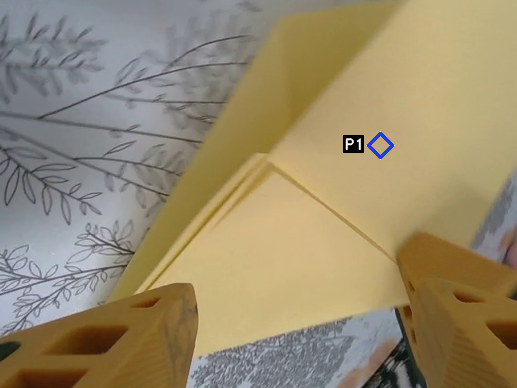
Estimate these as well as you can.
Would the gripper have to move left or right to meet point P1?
right
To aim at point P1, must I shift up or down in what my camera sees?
up
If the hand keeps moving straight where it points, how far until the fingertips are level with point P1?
roughly 53 millimeters
